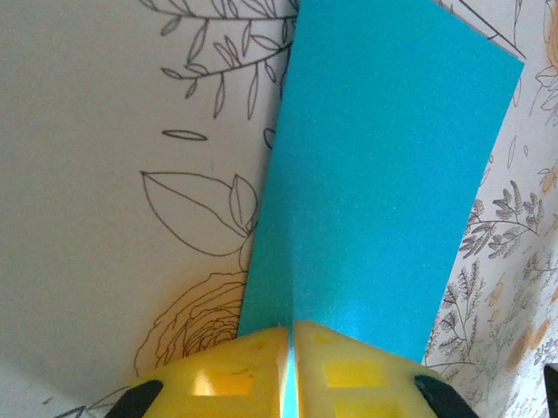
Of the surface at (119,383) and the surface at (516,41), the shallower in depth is the surface at (119,383).
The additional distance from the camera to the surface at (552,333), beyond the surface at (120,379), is 23.2 cm.
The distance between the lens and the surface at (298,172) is 7.7 cm.
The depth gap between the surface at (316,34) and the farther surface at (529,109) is 6.7 cm.
